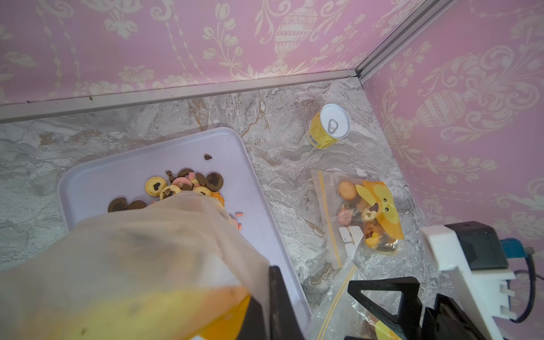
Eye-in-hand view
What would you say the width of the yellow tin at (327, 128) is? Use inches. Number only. 2.7
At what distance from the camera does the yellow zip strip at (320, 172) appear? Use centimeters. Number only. 41.8
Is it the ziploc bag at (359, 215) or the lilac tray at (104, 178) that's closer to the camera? lilac tray
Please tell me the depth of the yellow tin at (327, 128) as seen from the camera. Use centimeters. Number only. 39.0
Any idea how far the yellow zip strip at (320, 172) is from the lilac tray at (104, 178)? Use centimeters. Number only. 38.0
